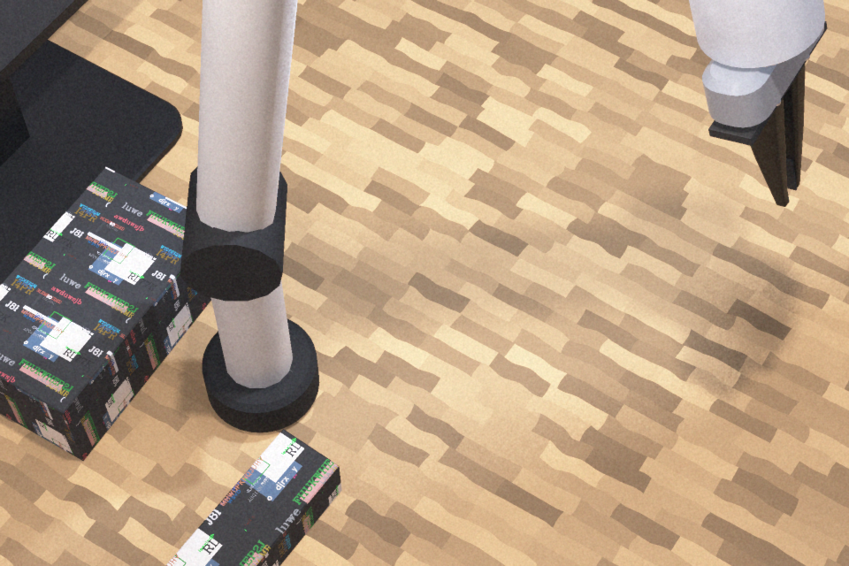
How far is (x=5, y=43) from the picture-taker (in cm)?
102.1

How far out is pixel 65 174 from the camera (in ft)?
3.59

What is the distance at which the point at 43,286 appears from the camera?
973 mm

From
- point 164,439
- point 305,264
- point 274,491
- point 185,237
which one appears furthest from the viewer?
point 305,264

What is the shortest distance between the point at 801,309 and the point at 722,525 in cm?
17.8

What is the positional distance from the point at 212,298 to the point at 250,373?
0.07 m

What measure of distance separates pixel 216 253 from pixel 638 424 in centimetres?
32.5

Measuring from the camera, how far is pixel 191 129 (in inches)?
44.49

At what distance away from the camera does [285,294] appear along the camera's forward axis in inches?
41.28

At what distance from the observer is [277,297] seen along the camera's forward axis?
2.952ft

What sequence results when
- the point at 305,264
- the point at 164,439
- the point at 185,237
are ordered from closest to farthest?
the point at 185,237, the point at 164,439, the point at 305,264

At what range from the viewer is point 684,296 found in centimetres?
104.7

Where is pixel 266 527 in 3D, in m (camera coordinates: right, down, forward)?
(-0.096, 0.148, 0.912)

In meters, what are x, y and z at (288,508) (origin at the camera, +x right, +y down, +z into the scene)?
(-0.083, 0.138, 0.918)

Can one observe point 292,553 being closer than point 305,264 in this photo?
Yes

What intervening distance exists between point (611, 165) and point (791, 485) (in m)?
0.28

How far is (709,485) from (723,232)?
20.2cm

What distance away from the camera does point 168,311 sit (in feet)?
3.25

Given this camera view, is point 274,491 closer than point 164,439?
Yes

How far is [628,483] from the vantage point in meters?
0.97

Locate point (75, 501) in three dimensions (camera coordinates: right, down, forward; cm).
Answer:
(-22.3, 14.0, 96.1)

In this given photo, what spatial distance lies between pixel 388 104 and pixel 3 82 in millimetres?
282
